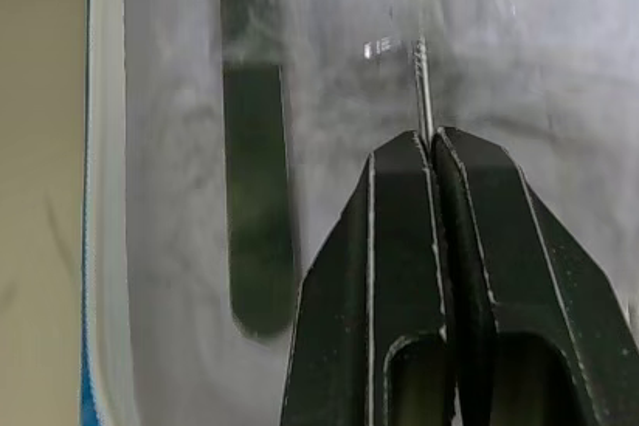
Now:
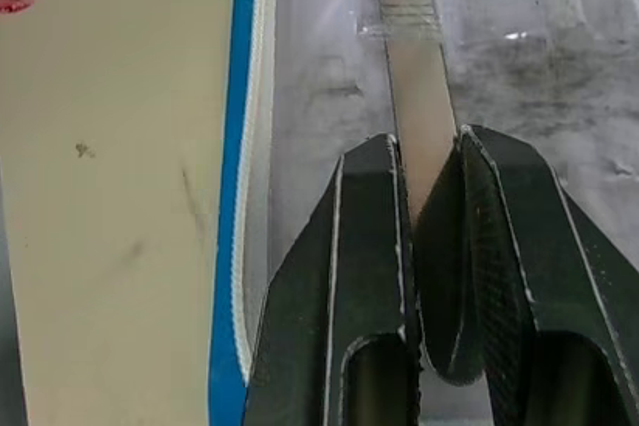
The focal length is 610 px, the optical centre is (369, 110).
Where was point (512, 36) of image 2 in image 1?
[370, 48]
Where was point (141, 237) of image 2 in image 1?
[13, 280]
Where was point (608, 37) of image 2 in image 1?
[469, 42]
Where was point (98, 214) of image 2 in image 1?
out of view
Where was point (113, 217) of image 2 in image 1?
out of view
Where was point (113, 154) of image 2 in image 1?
out of view
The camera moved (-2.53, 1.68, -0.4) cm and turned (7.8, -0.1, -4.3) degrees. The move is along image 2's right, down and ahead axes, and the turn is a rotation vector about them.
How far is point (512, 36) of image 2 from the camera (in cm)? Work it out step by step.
Match in image 1: (370, 48)
Lens distortion: small
With the camera's turn undone = (370, 48) rotated by (-7.8, 0.1, 4.3) degrees = (373, 131)
Disparity in x = 373 - 512 = -139 px
Pixels from centre = 373 - 369 = 4 px
Depth = (focal length * move right - pixels from centre * move ahead) / disparity = (610 * (-2.53) - 4 * (-0.4)) / (-139) = (-1543.3 - (-1.6)) / (-139) = -1541.7 / (-139) = 11.1 cm
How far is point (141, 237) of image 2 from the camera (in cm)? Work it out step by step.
Match in image 1: (13, 280)
Lens distortion: small
With the camera's turn undone = (13, 280) rotated by (-7.8, 0.1, 4.3) degrees = (-17, 344)
Disparity in x = -17 - 141 = -158 px
Pixels from centre = -17 - 369 = -386 px
Depth = (focal length * move right - pixels from centre * move ahead) / disparity = (610 * (-2.53) - (-386) * (-0.4)) / (-158) = (-1543.3 - 154.4) / (-158) = -1697.7 / (-158) = 10.7 cm
